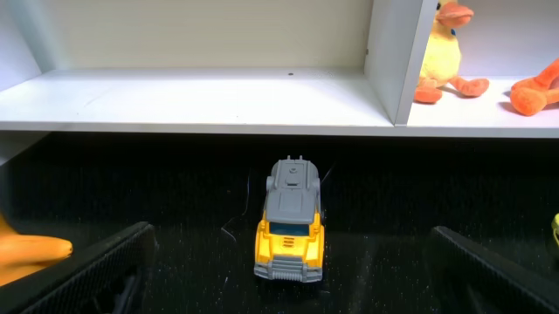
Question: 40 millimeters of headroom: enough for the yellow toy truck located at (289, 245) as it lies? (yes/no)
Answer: No.

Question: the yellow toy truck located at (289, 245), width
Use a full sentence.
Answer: To fit around the yellow toy truck located at (289, 245), the fingers should spread 51 millimeters.

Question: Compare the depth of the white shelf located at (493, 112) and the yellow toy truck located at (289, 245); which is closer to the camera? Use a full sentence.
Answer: Of the white shelf located at (493, 112) and the yellow toy truck located at (289, 245), the shallower in depth is the yellow toy truck.

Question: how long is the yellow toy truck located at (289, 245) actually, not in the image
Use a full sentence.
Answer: The estimate for the length of the yellow toy truck located at (289, 245) is 110 millimeters.

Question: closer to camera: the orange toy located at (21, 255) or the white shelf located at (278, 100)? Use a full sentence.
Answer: Out of the orange toy located at (21, 255) and the white shelf located at (278, 100), closest to the camera is the orange toy.

